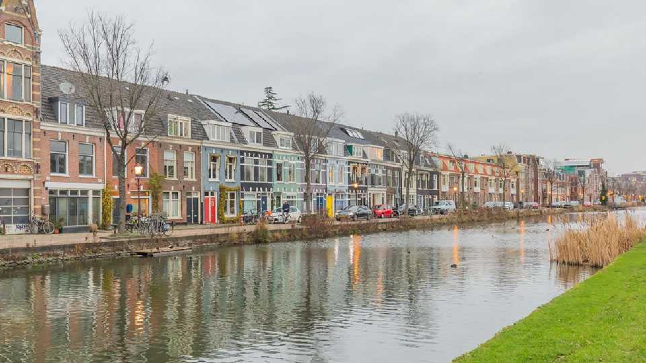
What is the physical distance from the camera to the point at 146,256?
33438mm

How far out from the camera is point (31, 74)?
129ft

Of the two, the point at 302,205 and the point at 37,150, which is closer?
the point at 37,150

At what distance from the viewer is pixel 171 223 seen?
42.3 m

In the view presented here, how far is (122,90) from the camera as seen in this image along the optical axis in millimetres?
49594

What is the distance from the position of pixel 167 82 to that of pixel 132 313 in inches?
1336

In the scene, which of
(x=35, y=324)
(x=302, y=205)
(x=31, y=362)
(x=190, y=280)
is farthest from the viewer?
(x=302, y=205)

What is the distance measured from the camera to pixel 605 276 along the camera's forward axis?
19625mm

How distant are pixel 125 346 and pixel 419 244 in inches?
1146

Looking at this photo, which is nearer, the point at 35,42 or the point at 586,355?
the point at 586,355

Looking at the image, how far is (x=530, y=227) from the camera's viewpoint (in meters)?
63.1

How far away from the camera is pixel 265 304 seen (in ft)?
63.7

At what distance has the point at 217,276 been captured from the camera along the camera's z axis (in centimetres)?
2591

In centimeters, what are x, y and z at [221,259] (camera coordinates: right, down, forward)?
(-509, 392, 3247)

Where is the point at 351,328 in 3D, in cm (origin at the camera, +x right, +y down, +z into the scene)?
(70, 365, 1599)

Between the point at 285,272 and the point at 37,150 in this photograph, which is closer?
the point at 285,272

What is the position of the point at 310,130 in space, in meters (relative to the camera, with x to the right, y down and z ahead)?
(-1.25, -4.93, 61.94)

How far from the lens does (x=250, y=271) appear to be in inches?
1081

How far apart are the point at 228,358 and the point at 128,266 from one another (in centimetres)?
1763

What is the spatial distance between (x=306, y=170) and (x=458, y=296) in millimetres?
49844

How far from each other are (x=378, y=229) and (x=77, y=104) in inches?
1015

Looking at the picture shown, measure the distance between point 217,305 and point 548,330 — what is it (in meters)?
10.2

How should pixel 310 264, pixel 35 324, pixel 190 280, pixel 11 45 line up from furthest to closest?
pixel 11 45 > pixel 310 264 > pixel 190 280 > pixel 35 324
